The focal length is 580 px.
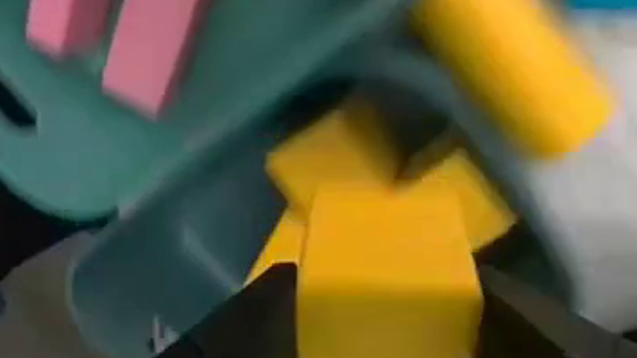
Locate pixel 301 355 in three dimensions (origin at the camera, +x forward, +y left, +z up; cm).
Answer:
(8.8, 0.3, -2.7)

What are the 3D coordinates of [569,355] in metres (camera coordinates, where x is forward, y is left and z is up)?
(0.067, -0.029, -0.021)

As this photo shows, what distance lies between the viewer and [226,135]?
15.3cm

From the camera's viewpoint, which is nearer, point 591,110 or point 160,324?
point 591,110

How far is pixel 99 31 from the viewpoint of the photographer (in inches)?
8.03

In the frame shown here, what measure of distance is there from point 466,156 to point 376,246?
6.8 cm

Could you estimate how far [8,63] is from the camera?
20.4cm

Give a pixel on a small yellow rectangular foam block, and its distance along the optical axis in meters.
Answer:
(380, 296), 0.087 meters

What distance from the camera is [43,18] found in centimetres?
19.5

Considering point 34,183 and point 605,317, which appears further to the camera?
point 605,317

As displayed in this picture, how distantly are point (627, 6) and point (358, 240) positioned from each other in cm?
10.8

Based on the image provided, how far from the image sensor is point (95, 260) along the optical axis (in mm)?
201

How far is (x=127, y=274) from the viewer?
0.212 metres

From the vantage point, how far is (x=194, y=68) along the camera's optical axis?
204 mm

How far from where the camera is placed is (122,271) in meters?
0.210

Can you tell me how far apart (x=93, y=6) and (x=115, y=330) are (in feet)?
0.371

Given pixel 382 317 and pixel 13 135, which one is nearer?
pixel 382 317

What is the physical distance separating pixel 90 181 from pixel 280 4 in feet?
0.311
